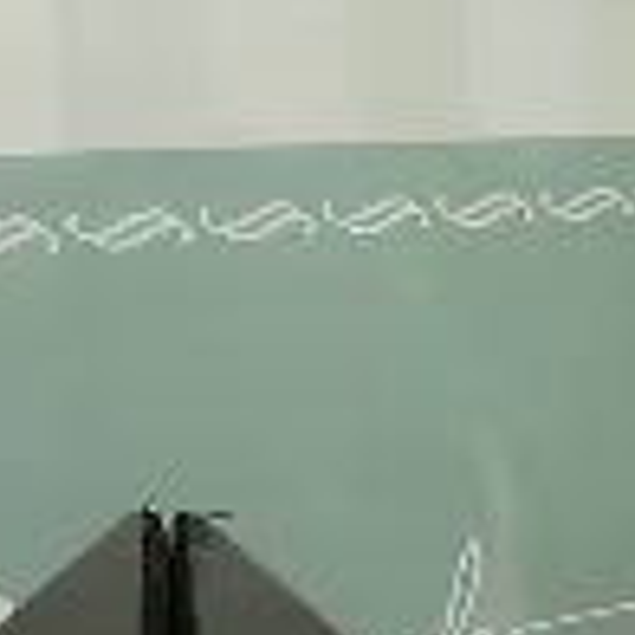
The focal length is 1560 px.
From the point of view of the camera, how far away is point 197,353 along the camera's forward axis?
37.3cm

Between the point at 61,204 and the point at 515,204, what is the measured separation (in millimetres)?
131

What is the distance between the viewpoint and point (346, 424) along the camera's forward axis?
39.5 centimetres

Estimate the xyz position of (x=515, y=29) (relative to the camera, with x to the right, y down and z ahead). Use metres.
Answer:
(0.053, -0.077, 0.423)

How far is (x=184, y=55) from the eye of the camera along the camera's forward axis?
37.1cm

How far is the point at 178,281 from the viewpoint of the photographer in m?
0.370

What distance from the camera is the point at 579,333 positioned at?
1.429 ft

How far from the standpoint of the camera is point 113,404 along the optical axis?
14.22 inches

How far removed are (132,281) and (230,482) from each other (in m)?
0.055

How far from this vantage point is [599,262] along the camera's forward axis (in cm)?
43.9

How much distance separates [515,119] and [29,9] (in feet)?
0.459

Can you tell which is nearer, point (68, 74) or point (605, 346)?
point (68, 74)

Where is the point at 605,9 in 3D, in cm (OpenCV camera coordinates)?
(8.0, -8.5, 44.0)

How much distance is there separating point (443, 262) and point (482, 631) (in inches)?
3.88

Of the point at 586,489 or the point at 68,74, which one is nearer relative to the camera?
the point at 68,74

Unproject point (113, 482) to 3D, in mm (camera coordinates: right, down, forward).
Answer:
(-48, 39, 361)

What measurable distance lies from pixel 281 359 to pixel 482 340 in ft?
0.203

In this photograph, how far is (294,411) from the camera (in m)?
0.387

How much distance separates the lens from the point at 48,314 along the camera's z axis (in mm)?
353

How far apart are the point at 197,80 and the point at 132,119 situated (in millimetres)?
20
